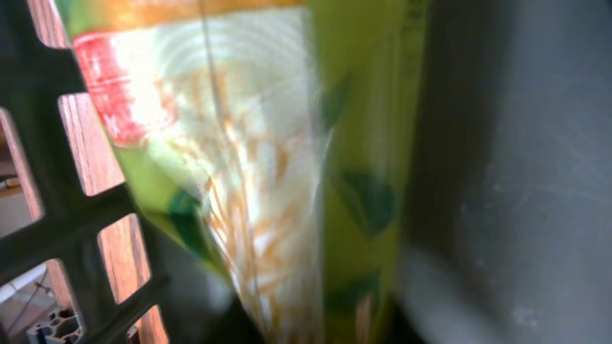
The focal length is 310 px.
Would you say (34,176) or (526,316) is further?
(526,316)

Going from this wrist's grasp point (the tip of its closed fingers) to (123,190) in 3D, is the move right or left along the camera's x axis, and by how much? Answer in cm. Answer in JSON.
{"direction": "left", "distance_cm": 5.1}

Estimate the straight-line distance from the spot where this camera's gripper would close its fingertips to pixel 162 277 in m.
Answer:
0.050

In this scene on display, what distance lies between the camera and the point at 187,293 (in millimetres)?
113

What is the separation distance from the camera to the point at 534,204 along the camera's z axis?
8.0 centimetres

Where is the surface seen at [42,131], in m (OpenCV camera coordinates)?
(-0.058, -0.009, 0.067)

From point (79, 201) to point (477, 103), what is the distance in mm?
101

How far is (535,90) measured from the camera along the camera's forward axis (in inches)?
2.81

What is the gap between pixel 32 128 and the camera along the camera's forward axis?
65 millimetres

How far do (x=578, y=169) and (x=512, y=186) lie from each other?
0.015m

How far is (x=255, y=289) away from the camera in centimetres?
6.7

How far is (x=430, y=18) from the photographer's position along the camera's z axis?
7.1 cm

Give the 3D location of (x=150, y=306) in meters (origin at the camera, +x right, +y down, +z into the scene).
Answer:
(-0.052, 0.044, 0.103)

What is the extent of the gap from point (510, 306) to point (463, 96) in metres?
0.065

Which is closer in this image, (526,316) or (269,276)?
(269,276)

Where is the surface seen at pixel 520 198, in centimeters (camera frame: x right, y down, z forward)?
(5.6, 0.7, 8.1)

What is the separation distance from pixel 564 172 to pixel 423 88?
4.1cm

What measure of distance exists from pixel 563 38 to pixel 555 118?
0.058ft

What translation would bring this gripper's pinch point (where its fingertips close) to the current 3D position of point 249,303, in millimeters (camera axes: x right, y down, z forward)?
(-12, -5, -27)

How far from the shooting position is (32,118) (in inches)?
2.56

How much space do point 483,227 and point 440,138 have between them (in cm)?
2.9

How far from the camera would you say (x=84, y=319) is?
8.2 cm

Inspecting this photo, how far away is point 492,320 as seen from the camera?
3.75 inches

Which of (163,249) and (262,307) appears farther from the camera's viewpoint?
(163,249)
